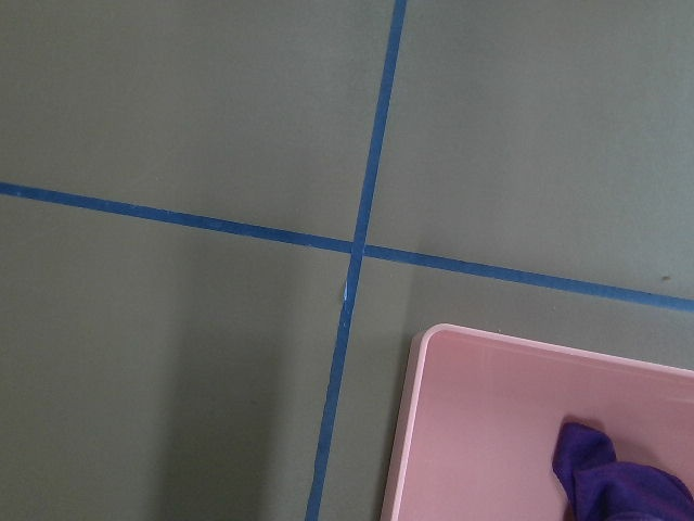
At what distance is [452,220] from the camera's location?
42.5cm

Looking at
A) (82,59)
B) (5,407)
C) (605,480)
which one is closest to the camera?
(605,480)

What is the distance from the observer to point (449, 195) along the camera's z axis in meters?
0.427

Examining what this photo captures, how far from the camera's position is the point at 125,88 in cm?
43.2

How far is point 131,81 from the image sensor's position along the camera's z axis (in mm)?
432

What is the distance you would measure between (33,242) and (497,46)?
1.414 ft

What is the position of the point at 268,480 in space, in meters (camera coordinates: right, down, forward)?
(-0.065, 0.179, 0.405)

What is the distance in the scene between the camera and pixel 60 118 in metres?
0.429

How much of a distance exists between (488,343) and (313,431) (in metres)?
0.160

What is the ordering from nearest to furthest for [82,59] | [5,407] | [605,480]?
[605,480] < [5,407] < [82,59]

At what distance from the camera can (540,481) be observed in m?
0.405

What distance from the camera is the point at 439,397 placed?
1.346ft

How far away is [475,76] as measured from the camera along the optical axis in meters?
0.436

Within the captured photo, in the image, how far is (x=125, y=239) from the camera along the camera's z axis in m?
0.421

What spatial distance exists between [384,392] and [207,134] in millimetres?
264

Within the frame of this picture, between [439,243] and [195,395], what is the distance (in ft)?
0.780

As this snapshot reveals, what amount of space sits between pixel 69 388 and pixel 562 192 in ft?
1.448

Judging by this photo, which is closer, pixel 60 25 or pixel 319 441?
pixel 319 441

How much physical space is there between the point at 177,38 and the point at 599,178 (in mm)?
384

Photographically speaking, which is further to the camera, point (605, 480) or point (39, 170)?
point (39, 170)

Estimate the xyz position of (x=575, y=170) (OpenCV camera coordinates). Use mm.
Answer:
(194, -75, 430)

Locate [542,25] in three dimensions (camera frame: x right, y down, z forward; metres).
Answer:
(0.171, -0.205, 0.441)
